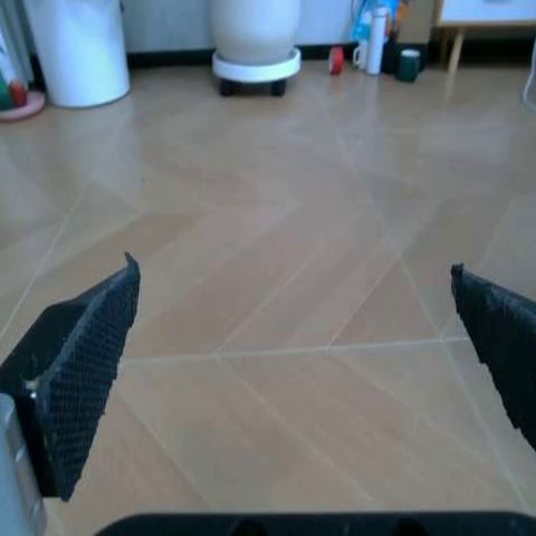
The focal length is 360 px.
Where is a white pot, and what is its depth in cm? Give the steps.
Position in the image: (255, 30)
Opposite edges: (213, 32), (296, 32)
Span in the image = 296 - 213 = 83 px
Physical span ~ 34.0 cm
Depth = focal length * physical span / span in the image = 360 * 34.0 / 83 = 147.5 cm
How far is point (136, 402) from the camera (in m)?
0.567
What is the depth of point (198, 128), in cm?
133.2
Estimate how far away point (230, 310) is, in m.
0.699
